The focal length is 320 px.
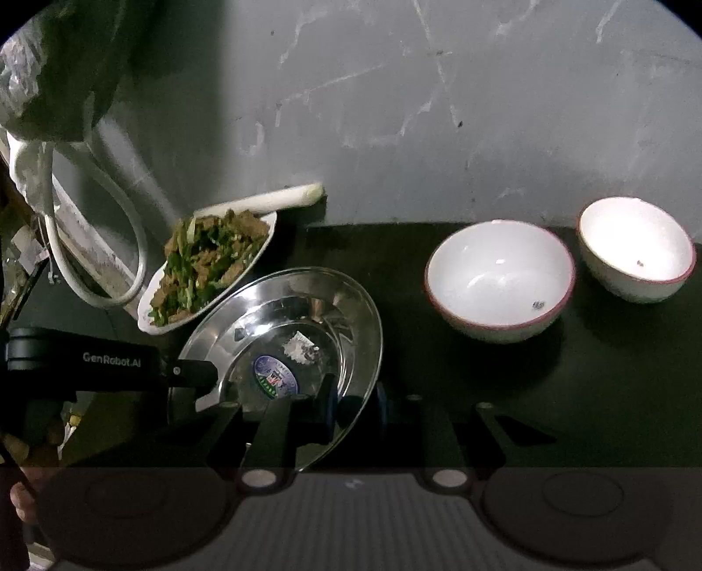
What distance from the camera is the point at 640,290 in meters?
0.12

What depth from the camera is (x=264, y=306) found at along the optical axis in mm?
222

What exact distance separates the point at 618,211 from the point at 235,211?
1.181 feet

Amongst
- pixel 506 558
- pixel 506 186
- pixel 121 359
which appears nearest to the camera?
pixel 506 558

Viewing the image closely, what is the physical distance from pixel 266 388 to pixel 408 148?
0.20 m

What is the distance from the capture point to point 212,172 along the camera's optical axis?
0.35 m

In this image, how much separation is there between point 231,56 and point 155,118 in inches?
6.88

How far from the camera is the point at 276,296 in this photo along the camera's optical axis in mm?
221

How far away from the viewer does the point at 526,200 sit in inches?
8.30

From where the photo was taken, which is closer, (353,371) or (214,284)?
(353,371)

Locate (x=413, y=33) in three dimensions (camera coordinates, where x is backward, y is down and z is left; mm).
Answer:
(-153, -171, -35)

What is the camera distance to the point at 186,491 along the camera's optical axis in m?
0.05

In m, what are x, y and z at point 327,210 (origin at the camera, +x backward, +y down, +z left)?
(-0.318, -0.095, 0.029)

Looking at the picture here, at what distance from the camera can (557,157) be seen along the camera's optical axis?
173 mm

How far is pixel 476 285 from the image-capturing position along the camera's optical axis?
0.581 feet

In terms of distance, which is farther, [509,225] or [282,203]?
[282,203]

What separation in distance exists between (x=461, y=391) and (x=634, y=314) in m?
0.11

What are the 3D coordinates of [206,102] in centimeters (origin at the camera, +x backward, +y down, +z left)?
(-26.5, -20.8, 15.4)

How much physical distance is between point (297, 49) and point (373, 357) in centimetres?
22.6

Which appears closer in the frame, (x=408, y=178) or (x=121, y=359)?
(x=121, y=359)

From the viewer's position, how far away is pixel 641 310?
0.14m

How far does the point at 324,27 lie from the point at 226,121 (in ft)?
0.50

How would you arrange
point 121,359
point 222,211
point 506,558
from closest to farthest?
point 506,558 → point 121,359 → point 222,211
